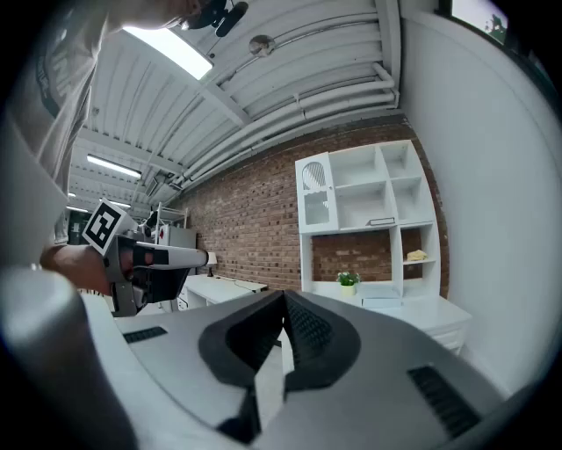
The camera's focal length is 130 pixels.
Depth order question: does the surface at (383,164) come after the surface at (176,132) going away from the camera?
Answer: no
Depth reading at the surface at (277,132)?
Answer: 1.50 m
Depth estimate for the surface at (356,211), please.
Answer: 1.06 m
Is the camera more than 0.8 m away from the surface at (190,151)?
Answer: yes
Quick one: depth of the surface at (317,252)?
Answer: 1.23 m
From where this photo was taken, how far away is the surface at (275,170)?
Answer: 1.61 m
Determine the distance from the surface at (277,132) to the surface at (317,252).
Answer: 1.53 m
